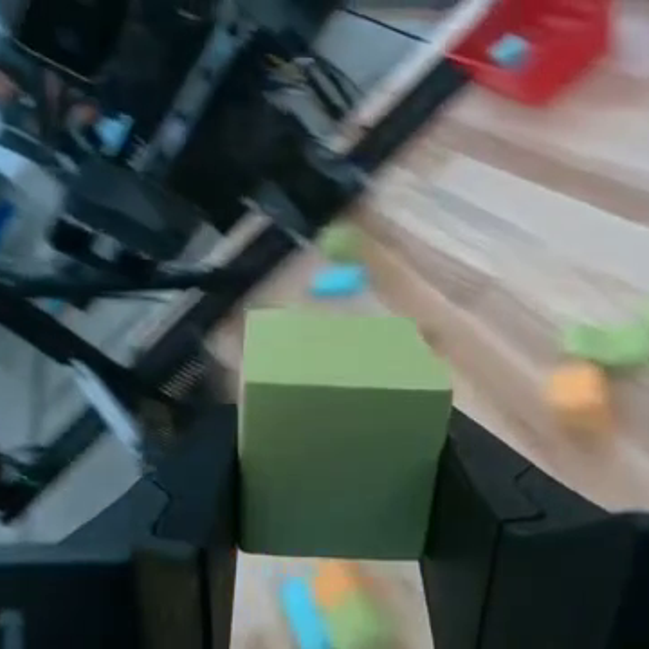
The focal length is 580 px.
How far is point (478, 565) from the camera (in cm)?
6.5
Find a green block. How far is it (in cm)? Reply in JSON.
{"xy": [345, 399], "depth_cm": 8.0}
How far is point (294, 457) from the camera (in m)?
0.083
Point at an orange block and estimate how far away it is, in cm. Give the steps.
Location: (577, 386)
Opposite edges: (579, 363), (579, 429)
Size in the image = 429 - 363 = 66 px
Physical size ~ 4.3 cm
Depth = focal length * physical size / size in the image = 580 * 4.3 / 66 = 37.8 cm
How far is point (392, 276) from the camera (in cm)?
60.5
